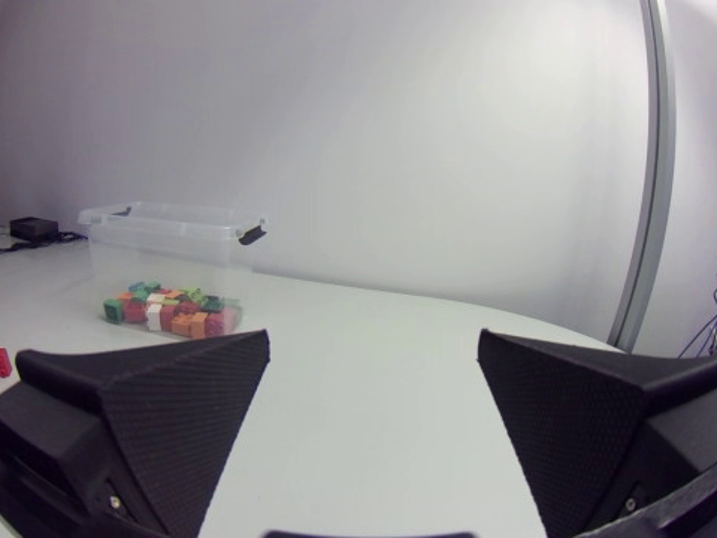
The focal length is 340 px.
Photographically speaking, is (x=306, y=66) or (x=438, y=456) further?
(x=306, y=66)

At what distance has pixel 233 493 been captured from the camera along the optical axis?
225 mm

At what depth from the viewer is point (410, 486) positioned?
10.22 inches

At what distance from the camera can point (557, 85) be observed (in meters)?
0.652

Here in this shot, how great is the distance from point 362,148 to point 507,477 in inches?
27.16

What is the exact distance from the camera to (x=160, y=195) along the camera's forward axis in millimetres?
808

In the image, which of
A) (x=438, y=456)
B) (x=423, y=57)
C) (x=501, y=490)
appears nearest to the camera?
(x=501, y=490)

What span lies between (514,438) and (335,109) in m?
0.771

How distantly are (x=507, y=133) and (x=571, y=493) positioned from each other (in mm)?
808

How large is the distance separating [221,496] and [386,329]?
42.0 centimetres

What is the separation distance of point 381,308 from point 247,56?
27.25 inches

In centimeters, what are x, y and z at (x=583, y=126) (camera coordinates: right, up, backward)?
(57.0, 36.0, -67.1)

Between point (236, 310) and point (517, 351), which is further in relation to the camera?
point (236, 310)

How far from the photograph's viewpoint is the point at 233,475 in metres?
0.245

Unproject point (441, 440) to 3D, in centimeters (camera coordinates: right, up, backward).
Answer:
(8.6, -18.4, -32.4)

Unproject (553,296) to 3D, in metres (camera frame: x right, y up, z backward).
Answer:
(0.514, -0.079, -0.794)

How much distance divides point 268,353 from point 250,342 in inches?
0.52

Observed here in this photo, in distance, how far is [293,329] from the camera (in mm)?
554

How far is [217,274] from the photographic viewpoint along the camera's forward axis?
0.416m

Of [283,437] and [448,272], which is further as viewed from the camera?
[448,272]

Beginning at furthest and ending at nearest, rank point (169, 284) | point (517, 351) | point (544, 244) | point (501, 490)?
point (544, 244) > point (169, 284) > point (501, 490) > point (517, 351)

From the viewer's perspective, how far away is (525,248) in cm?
76.9

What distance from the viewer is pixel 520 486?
25.0cm
